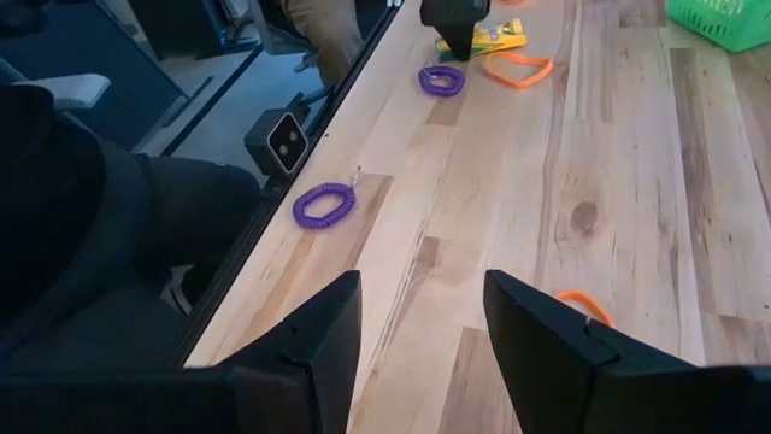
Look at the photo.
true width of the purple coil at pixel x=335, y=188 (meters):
0.055
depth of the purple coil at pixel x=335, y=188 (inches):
13.5
